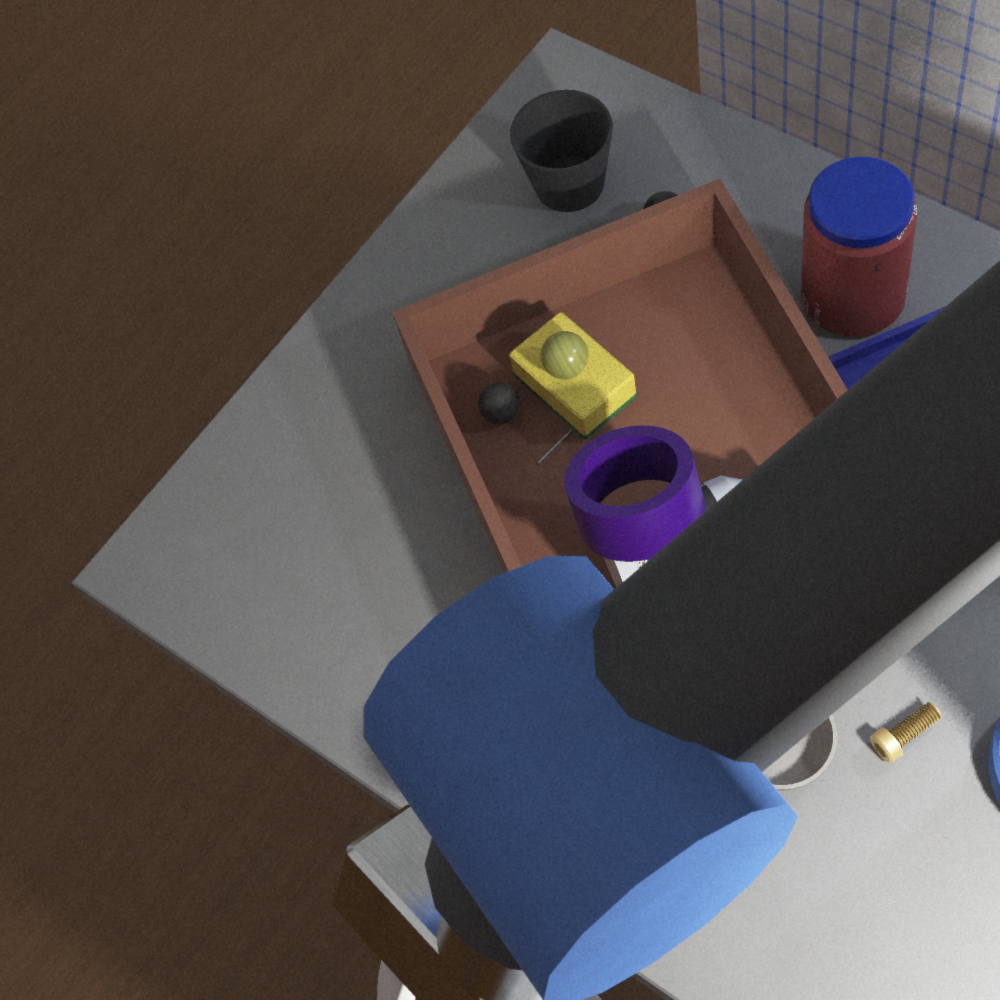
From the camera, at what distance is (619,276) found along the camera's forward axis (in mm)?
1496

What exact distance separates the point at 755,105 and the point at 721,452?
741 millimetres

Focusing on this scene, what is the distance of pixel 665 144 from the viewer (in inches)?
61.84

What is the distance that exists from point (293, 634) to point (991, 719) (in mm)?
548

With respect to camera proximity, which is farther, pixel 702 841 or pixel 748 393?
pixel 748 393

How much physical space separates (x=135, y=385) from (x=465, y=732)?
183.6 centimetres

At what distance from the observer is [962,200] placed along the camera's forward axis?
1910 millimetres

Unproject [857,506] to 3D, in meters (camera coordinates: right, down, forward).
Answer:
(0.118, 0.002, 0.568)

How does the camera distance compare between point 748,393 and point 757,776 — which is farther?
point 748,393

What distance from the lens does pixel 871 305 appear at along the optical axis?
140.2 centimetres

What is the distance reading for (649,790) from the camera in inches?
22.03

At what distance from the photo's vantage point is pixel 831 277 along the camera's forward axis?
1379mm

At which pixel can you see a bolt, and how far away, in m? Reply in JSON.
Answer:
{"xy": [904, 732], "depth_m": 1.263}

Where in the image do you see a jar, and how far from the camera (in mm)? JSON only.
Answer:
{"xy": [857, 246], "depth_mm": 1336}

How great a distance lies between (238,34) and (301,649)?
4.945 ft

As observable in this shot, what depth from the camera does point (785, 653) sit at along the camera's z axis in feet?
1.87

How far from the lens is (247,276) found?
240.1cm

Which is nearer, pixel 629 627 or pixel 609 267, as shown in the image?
pixel 629 627

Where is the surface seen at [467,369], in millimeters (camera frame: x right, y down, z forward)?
(-28, -113, 1483)
